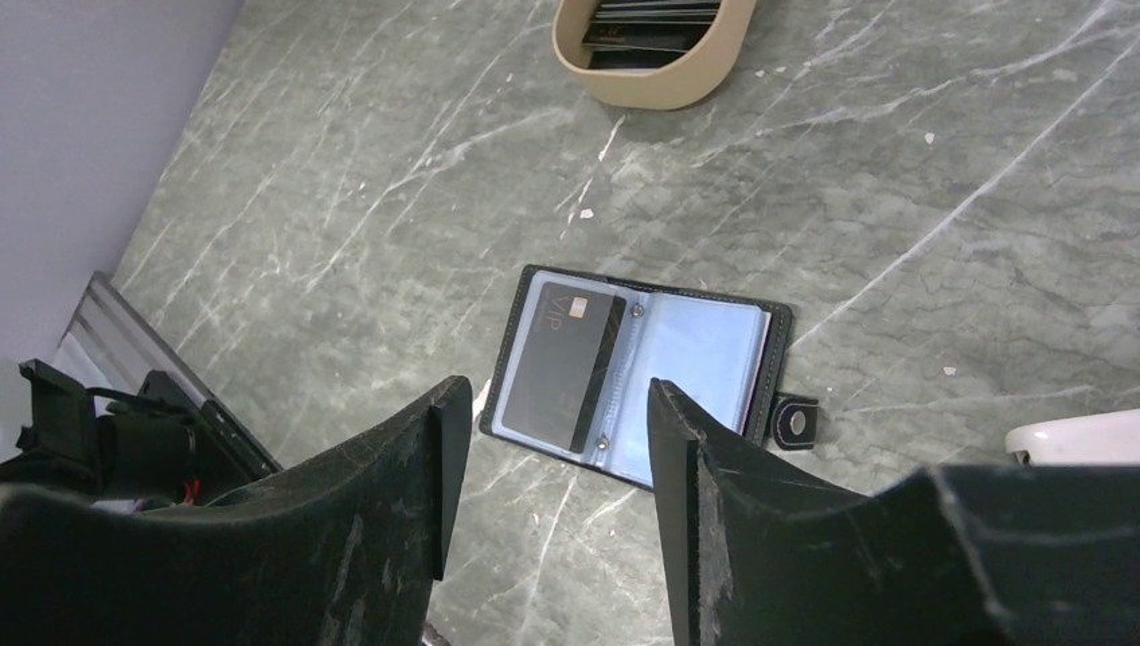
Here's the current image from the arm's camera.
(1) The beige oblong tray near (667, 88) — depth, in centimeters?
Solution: 31.6 cm from the camera.
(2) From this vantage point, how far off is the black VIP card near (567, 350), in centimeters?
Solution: The camera is 32.0 cm from the black VIP card near (567, 350).
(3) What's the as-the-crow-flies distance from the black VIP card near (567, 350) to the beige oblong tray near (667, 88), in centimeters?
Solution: 15.2 cm
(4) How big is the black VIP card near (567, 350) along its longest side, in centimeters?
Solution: It measures roughly 8.6 cm.
